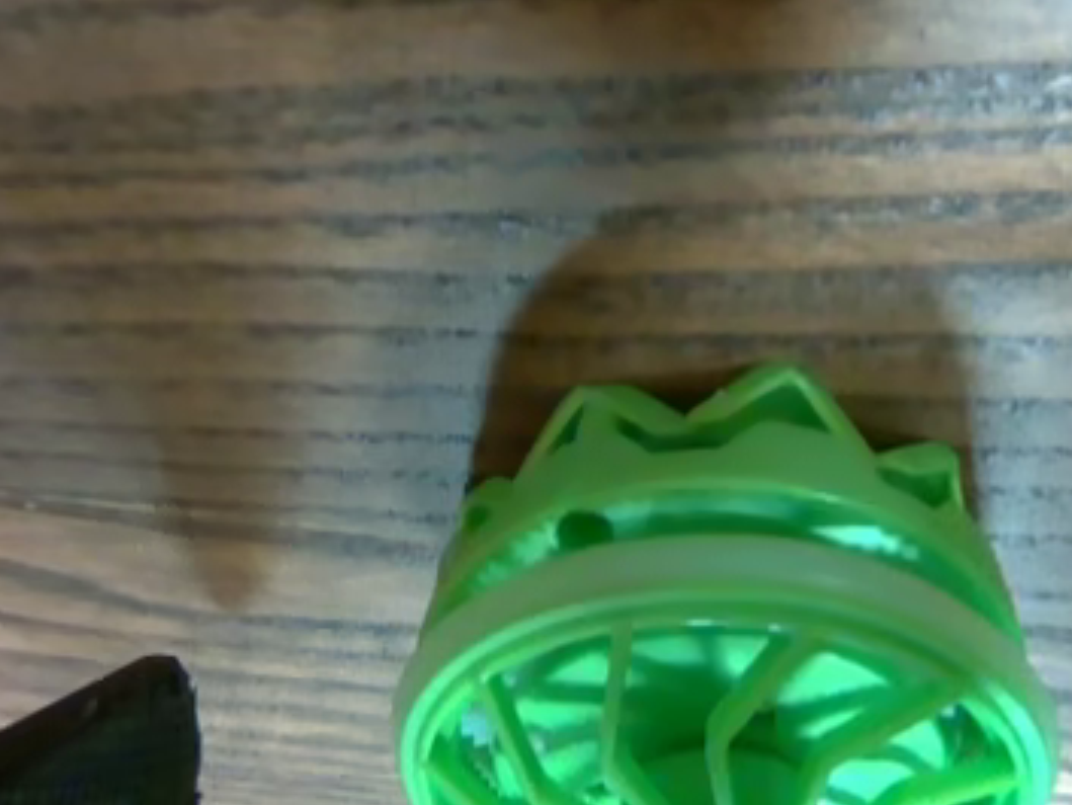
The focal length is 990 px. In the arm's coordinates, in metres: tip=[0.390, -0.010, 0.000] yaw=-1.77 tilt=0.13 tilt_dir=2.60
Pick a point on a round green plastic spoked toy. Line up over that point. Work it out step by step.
Round green plastic spoked toy: pixel (724, 703)
Spot straight below the gripper: (677, 637)
Gap right in the image ≈ 0.004 m
Gap up in the image ≈ 0.022 m, after correcting for the viewing angle (in raw pixels, the point is below the landing spot)
Image right, in the arm's axes = (cos(yaw), sin(yaw)) = (cos(-1.77), sin(-1.77)) = (-0.198, -0.980)
Image up, in the arm's axes = (-sin(yaw), cos(yaw)) = (0.980, -0.198)
Move = gap right * image right + gap up * image up = 0.004 * (-0.198, -0.980) + 0.022 * (0.980, -0.198) = (0.021, -0.008) m
Goal = tip + move = (0.390, -0.010) + (0.021, -0.008) = (0.411, -0.018) m
Distance to move = sqrt(0.021^2 + (-0.008)^2) = 0.022 m
Lined up already (within 0.02 m)? 0.022 >= 0.02, so no
